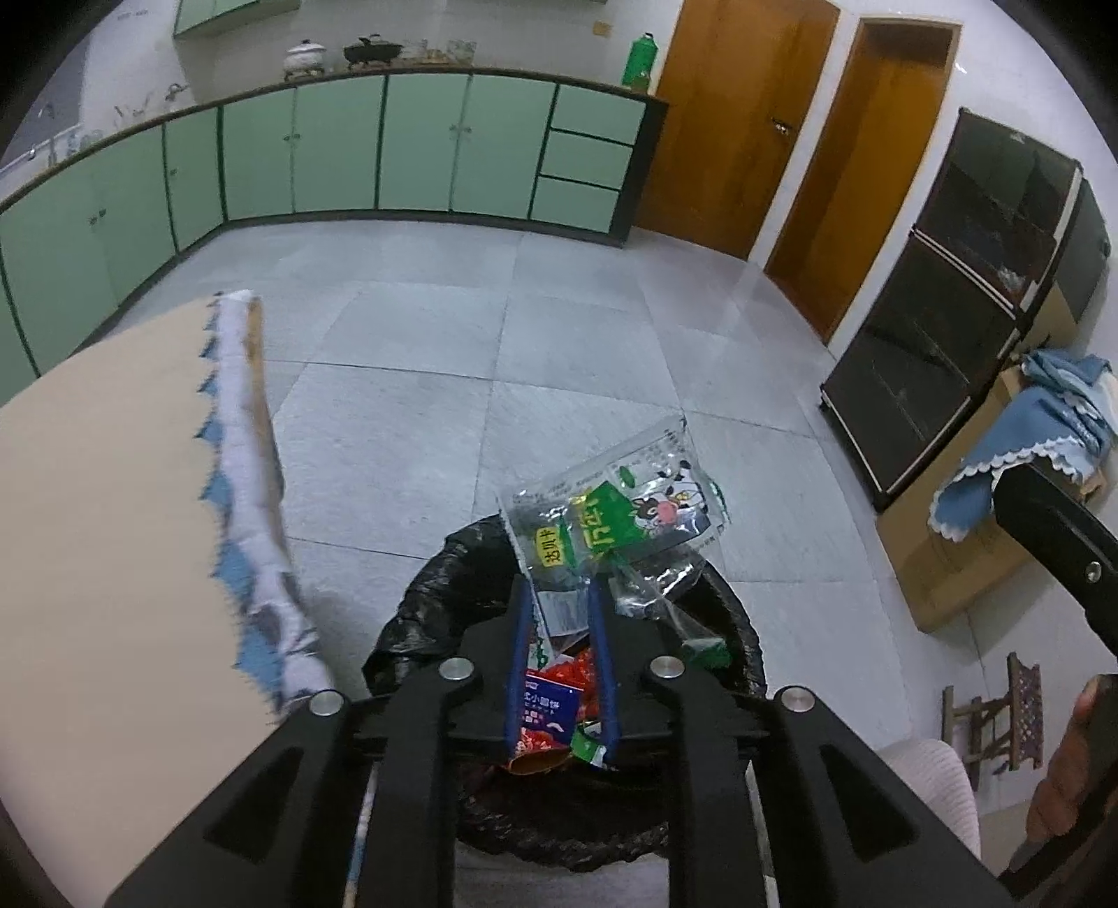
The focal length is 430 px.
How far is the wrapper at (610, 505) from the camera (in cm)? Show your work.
Real size ≈ 3.4 cm
Opposite edges: (590, 460), (634, 560)
Size in pixels = √((634 - 590)² + (560 - 460)²) = 109 px
Distance = focal length · real size / size in pixels = 430 · 3.4 / 109 = 13.4 cm
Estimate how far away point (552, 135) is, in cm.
133.0
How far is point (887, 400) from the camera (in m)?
0.925
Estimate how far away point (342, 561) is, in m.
0.619
